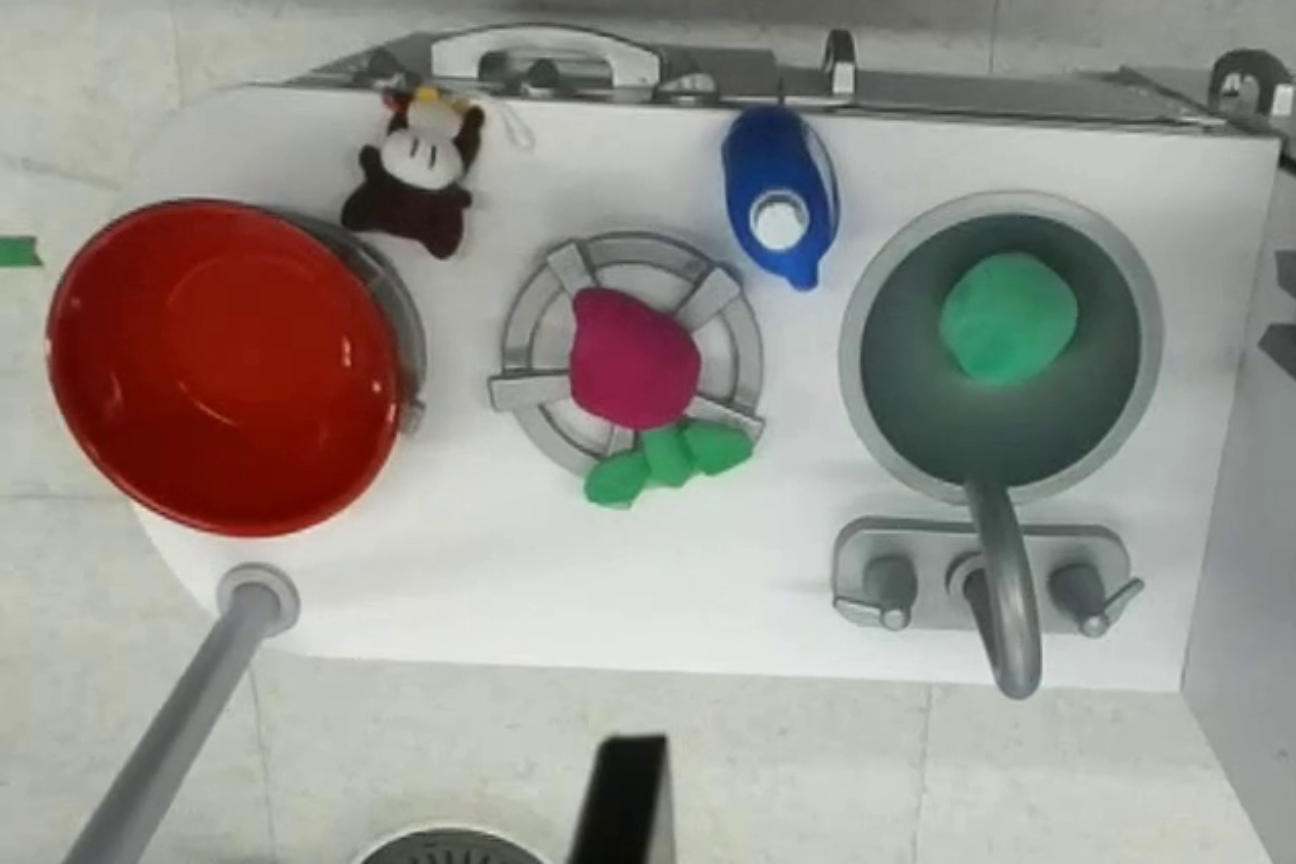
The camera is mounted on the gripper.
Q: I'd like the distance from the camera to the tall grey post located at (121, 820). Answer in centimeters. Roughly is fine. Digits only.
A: 66
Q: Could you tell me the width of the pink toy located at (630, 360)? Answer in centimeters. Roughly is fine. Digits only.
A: 6
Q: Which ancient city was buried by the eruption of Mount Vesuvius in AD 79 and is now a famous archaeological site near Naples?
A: The city was Pompeii.
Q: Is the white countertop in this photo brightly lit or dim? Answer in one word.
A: Bright
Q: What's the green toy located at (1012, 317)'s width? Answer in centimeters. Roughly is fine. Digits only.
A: 6
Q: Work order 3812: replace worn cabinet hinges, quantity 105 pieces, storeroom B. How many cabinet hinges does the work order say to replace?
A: The work order says to replace 105 pieces.
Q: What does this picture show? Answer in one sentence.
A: It shows a toy kitchen counter from above, with a red bowl, a dark plush toy, a blue bottle, pink and green soft items on and beside a burner, and a green item in a sink with a faucet.
